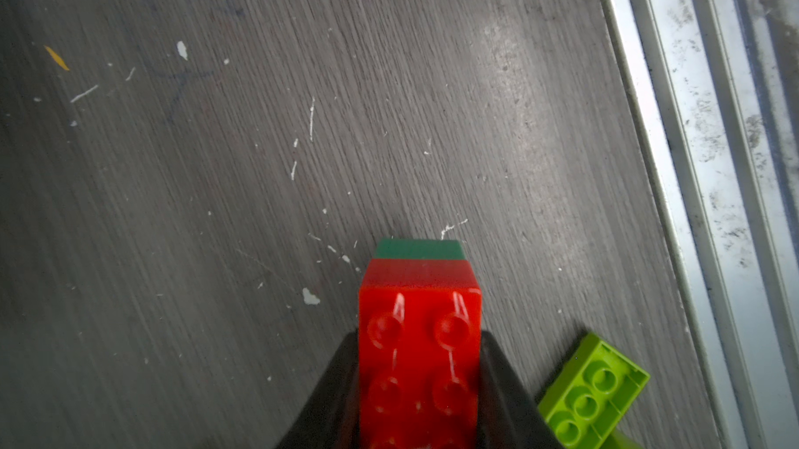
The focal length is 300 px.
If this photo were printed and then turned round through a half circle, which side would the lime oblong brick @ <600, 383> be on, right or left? left
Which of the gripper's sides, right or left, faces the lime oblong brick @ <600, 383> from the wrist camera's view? right
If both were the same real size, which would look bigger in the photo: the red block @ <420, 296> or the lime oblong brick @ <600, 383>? the red block
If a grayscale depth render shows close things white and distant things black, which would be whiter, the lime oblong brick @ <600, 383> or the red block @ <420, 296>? the red block
